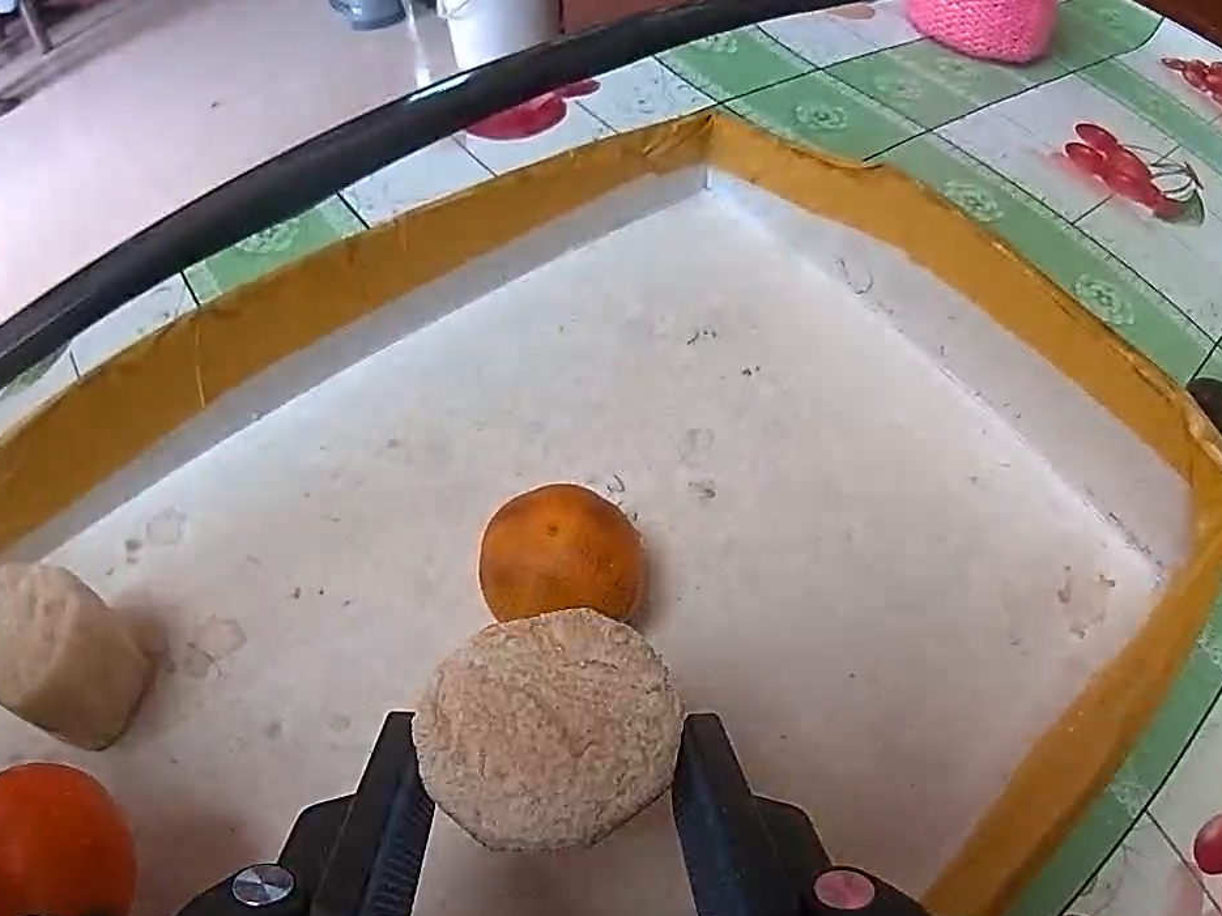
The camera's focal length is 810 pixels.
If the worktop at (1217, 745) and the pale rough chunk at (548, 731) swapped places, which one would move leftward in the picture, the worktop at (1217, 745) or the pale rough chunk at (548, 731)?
the worktop

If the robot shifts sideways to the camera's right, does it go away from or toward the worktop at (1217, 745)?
toward

